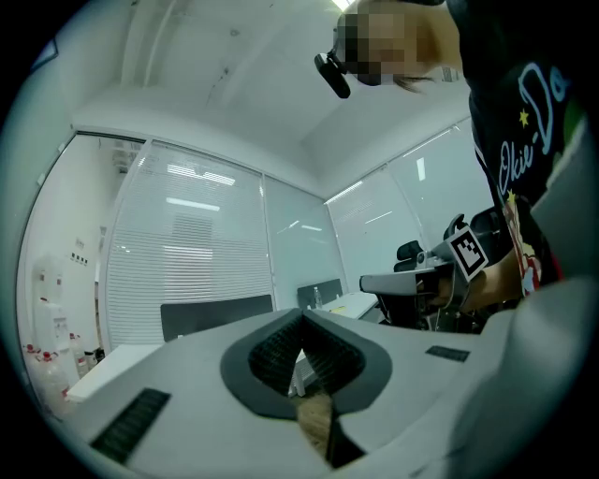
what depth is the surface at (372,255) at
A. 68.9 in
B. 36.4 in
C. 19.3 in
A
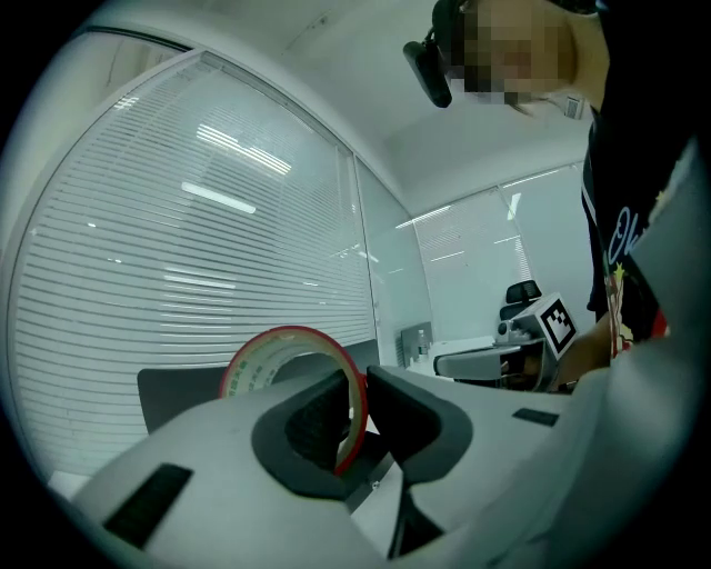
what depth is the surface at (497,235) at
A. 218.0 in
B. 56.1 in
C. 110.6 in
B
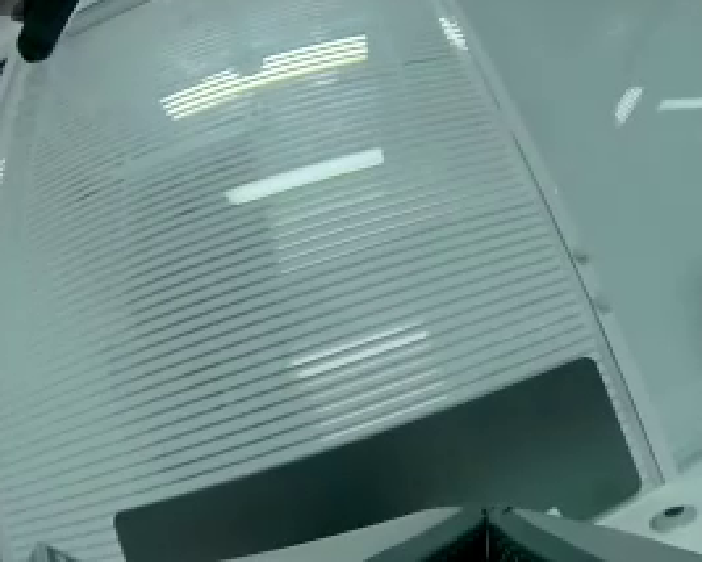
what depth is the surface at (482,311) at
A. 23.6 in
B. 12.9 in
A
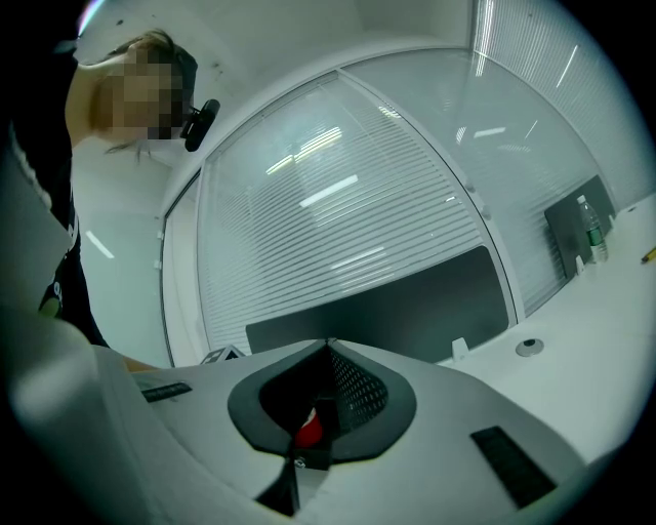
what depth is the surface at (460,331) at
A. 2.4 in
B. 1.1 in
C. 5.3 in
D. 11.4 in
D
